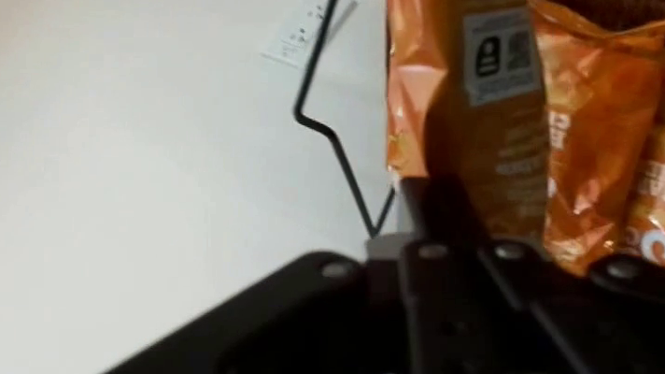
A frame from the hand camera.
(1) The spot at (9, 278) — depth?
Solution: The range from the camera to the spot at (9, 278) is 71cm.
(2) Between the spot at (641, 290) and the spot at (124, 121), what's closest to the camera?
Solution: Between the spot at (641, 290) and the spot at (124, 121), the one closer to the camera is the spot at (641, 290).
(3) What's the depth to the spot at (664, 128)?
Solution: The distance from the camera to the spot at (664, 128) is 34cm.
(4) Give me the direct distance from the spot at (124, 121) to the spot at (417, 227).
Solution: The spot at (417, 227) lies at a distance from the spot at (124, 121) of about 70cm.
(5) From where this photo was taken, how far away is the spot at (642, 70)?
Solution: As far as I can tell, the spot at (642, 70) is 32cm from the camera.
